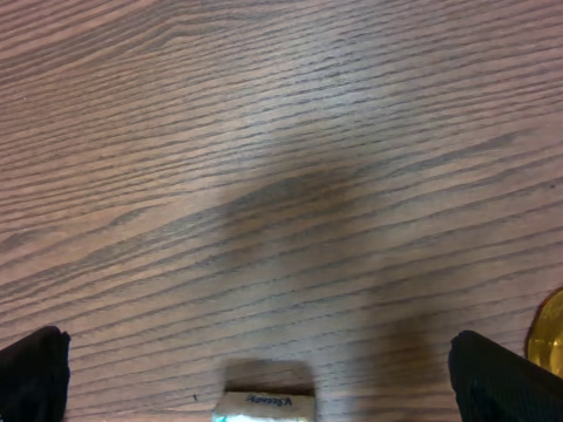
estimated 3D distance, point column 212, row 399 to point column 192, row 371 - 20 mm
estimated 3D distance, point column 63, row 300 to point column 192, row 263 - 84 mm
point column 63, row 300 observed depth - 218 mm
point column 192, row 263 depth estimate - 207 mm
